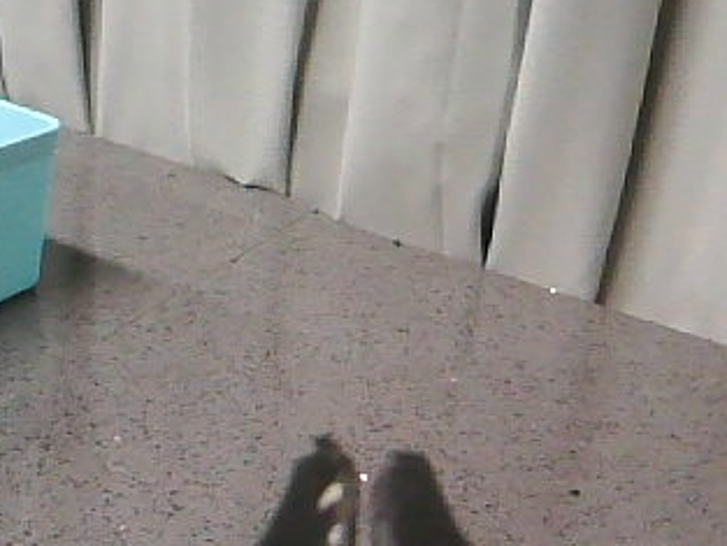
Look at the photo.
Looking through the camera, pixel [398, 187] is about 30.8 in away.
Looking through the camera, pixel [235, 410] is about 23.4 in away.
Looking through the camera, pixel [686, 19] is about 26.7 in away.
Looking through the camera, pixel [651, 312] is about 29.6 in away.
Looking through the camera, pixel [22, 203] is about 24.8 in away.
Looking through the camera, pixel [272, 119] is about 32.5 in away.
